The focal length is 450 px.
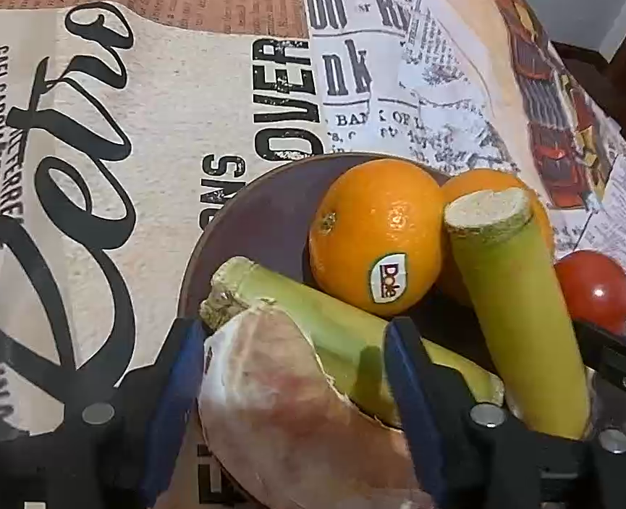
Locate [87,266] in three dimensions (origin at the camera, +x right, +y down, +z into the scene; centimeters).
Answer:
(-10.0, 0.7, 18.0)

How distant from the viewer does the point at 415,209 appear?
6.06 inches

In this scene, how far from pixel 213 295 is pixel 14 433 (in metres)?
0.10

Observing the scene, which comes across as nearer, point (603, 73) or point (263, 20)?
point (263, 20)

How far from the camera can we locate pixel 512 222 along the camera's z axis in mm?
137

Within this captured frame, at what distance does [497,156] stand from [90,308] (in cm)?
25.6

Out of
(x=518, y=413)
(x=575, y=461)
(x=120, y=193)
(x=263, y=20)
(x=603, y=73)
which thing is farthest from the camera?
(x=603, y=73)

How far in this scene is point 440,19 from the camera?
1.087 ft

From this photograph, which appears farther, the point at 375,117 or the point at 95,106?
the point at 375,117

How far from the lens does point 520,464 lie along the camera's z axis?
0.212 feet

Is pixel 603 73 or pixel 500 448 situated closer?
pixel 500 448

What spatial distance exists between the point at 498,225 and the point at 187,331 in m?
0.10

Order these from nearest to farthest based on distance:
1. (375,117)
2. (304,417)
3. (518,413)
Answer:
(304,417) → (518,413) → (375,117)

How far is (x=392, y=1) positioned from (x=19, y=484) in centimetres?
39.3

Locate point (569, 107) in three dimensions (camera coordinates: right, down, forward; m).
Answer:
(0.231, -0.126, 0.336)

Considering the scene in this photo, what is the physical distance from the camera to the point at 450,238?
15.0cm

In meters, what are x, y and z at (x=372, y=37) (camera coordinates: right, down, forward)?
(0.046, -0.163, 0.307)

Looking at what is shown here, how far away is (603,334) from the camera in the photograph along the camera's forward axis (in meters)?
0.15

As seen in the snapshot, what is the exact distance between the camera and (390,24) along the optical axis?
12.48 inches

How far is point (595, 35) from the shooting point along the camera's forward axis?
162.0cm

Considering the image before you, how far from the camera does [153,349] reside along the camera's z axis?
6.56 inches

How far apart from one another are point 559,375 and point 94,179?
0.747 feet

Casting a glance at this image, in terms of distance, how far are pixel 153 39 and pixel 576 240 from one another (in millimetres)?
312
